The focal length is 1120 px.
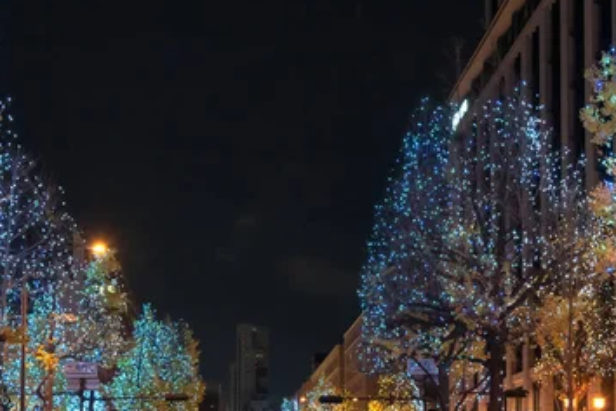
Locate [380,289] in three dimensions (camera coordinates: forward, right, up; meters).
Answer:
(46.02, 2.95, -3.46)

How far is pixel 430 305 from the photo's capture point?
4188 cm

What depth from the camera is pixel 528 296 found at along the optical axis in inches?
1621

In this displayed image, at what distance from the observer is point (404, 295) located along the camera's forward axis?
1753 inches

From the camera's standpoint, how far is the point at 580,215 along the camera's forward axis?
133ft

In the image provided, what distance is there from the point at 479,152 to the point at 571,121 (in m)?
23.9

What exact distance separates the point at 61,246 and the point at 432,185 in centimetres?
1862

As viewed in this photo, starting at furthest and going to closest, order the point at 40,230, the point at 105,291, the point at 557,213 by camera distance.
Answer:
the point at 105,291 → the point at 40,230 → the point at 557,213

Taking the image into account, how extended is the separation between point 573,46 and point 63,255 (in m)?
32.5

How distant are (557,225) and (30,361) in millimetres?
25157

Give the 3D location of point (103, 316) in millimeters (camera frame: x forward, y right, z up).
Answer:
(56390, -10401, -5616)

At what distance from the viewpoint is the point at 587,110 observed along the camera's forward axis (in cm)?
2583

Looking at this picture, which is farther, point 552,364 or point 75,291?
point 75,291

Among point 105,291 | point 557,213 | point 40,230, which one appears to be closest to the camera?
point 557,213

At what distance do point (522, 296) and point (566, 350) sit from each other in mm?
4008

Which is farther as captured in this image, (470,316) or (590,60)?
(590,60)

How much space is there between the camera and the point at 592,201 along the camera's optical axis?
1082 inches

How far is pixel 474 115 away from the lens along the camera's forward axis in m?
48.7

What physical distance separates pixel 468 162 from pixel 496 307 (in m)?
5.94

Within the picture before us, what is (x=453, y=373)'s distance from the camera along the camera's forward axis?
55724mm

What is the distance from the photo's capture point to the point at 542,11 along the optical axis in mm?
73557

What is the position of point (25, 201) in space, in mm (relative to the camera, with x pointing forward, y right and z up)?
(45725, -11661, 191)
